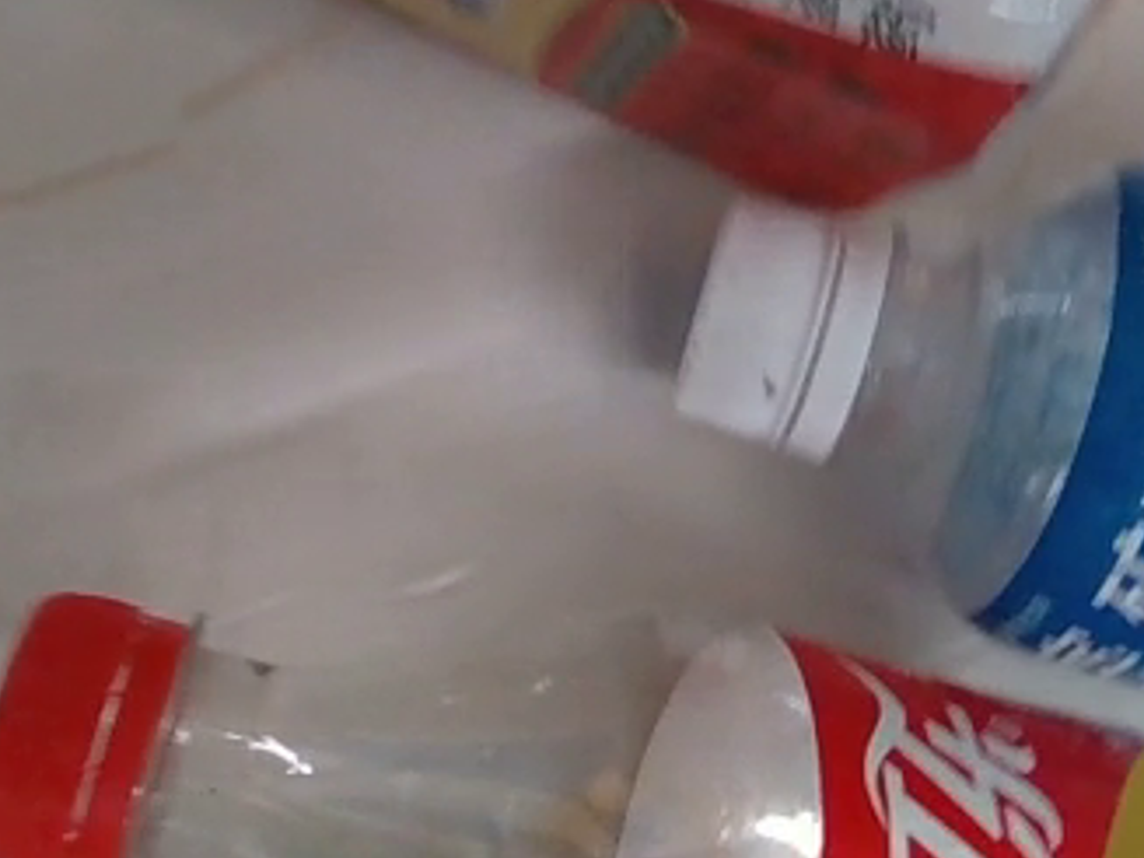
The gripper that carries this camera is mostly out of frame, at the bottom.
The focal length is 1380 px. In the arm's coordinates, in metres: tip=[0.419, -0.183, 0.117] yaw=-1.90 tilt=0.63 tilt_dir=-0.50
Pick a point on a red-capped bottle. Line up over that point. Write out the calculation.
Red-capped bottle: pixel (432, 821)
Where the gripper would land: (354, 713)
Error right in the picture ≈ 0.008 m
Error up in the picture ≈ -0.011 m
Picture right, in the arm's axes = (cos(yaw), sin(yaw)) = (cos(-1.90), sin(-1.90)) = (-0.323, -0.946)
Picture up, in the arm's axes = (-sin(yaw), cos(yaw)) = (0.946, -0.323)
Move = error right · picture right + error up · picture up = 0.008 · (-0.323, -0.946) + (-0.011) · (0.946, -0.323) = (-0.013, -0.004) m
New position = tip + move = (0.419, -0.183) + (-0.013, -0.004) = (0.406, -0.187) m
Length of the move = √((-0.013)² + (-0.004)²) = 0.014 m
Already lined up (within 0.02 m)? 0.014 < 0.02, so yes
